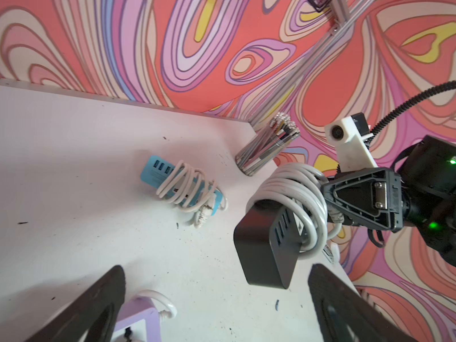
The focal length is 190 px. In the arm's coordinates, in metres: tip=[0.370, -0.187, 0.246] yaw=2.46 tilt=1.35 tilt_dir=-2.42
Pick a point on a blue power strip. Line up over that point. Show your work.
Blue power strip: pixel (158, 169)
Going straight down, the gripper lands at: (98, 340)
Offset right in the picture ≈ -0.006 m, after correcting for the viewing angle (in raw pixels, the point is right of the landing spot)
Offset up in the picture ≈ 0.209 m
Picture right, in the arm's axes = (cos(yaw), sin(yaw)) = (cos(2.46), sin(2.46)) = (-0.777, 0.630)
Picture up, in the arm's axes = (-sin(yaw), cos(yaw)) = (-0.630, -0.777)
Move = offset right × picture right + offset up × picture up = -0.006 × (-0.777, 0.630) + 0.209 × (-0.630, -0.777) = (-0.127, -0.166) m
New position = tip + move = (0.370, -0.187) + (-0.127, -0.166) = (0.243, -0.353) m
Length of the move = √((-0.127)² + (-0.166)²) = 0.209 m
Lined up already (within 0.02 m)? 0.209 ≥ 0.02, so no
